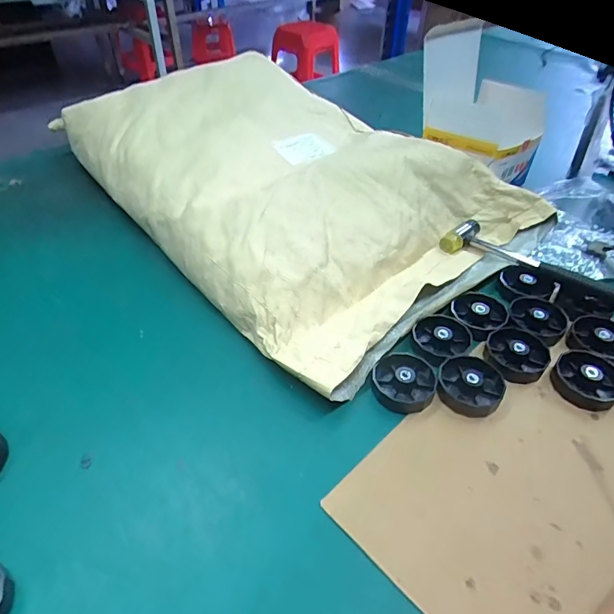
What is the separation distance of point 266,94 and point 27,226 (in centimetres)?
44.4

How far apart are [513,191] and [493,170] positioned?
0.166 feet

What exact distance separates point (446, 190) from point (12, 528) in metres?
0.672

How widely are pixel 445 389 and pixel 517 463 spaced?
96mm

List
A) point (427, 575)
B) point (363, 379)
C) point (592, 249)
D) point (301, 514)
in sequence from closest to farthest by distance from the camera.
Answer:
1. point (427, 575)
2. point (301, 514)
3. point (363, 379)
4. point (592, 249)

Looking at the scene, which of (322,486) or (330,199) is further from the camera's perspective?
(330,199)

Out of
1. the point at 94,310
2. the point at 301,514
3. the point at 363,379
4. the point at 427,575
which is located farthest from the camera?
the point at 94,310

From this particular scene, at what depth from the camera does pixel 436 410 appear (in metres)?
0.465

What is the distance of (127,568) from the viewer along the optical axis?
357 millimetres

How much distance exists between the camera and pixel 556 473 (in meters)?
0.417

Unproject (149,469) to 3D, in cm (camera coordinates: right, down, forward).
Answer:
(-15.1, 15.6, 42.6)

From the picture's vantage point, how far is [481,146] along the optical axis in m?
0.691

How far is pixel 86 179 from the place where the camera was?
762 millimetres

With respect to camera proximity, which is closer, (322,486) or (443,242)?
(322,486)

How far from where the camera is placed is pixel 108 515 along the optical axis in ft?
1.276

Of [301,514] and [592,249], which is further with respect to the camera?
[592,249]

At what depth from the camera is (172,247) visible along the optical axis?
1.932ft

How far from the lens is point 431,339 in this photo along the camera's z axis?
0.529 m

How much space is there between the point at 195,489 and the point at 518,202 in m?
0.596

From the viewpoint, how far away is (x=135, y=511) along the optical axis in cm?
39.3

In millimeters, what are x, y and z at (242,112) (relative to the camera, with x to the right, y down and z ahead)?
(-108, -328, 749)

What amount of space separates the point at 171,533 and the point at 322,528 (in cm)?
12.8

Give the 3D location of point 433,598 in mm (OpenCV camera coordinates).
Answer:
(98, 227, 344)
